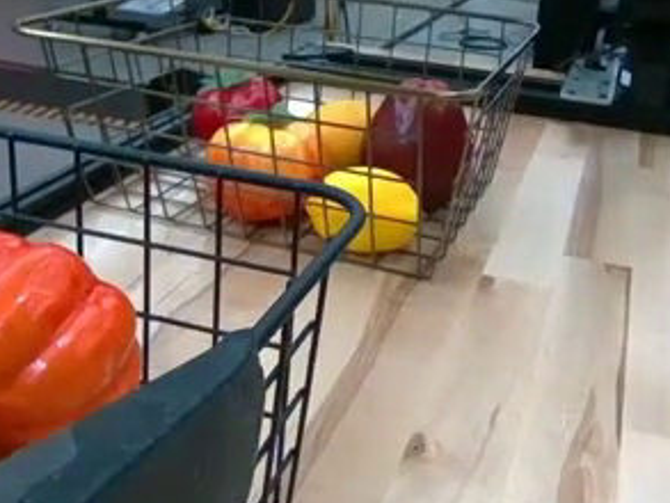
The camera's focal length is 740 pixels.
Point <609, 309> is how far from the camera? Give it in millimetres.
407mm

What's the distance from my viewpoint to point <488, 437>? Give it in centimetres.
31.8cm

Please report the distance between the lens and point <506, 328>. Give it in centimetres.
39.2cm

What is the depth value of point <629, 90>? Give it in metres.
0.680m

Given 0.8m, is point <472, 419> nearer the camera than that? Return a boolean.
true

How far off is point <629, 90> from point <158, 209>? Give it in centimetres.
45.1cm

